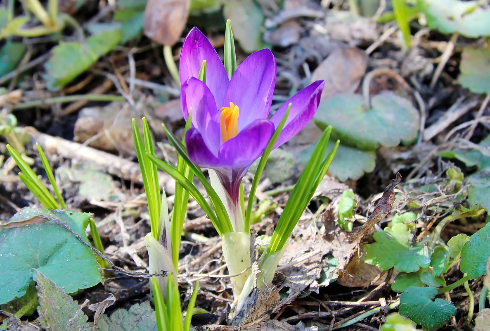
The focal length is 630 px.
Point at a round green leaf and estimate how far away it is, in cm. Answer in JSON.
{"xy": [368, 121], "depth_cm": 31.7}
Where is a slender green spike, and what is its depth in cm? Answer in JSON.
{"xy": [262, 167], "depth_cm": 21.5}
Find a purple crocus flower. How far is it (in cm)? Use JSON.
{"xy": [235, 110], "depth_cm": 21.1}
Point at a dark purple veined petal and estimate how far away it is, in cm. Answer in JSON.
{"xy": [252, 87], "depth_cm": 22.2}
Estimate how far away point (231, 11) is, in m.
0.41
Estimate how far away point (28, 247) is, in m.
0.24
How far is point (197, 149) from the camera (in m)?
0.19
